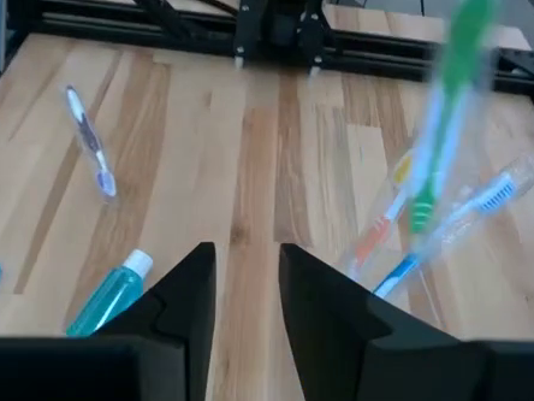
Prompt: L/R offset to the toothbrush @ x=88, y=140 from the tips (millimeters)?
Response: Left by 151 mm

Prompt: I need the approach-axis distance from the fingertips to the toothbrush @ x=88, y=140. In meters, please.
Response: 0.341 m

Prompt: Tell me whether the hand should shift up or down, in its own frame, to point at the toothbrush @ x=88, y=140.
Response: Down

